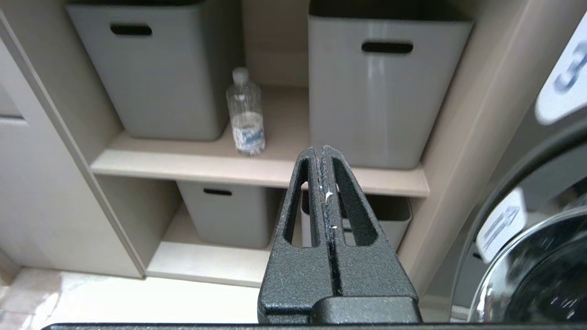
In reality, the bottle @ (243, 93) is 6.6 cm wide.
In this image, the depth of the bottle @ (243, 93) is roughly 57.1 cm.
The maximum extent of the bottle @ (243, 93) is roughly 19.1 cm.
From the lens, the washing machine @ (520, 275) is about 31.7 cm away.
